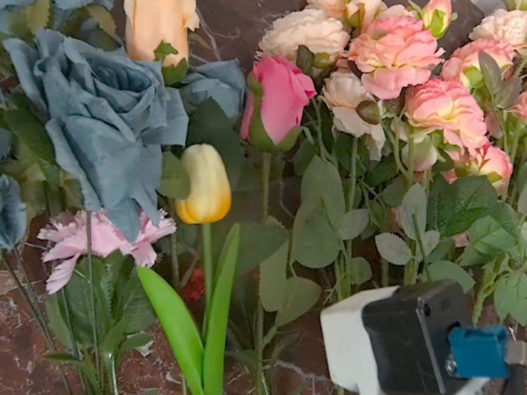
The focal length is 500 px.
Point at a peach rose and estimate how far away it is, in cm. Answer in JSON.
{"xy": [393, 52], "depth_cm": 36.5}
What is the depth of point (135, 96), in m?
0.220
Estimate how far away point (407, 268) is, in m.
0.375
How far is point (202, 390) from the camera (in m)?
0.291
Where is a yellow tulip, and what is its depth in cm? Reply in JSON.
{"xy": [204, 207], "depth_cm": 29.5}
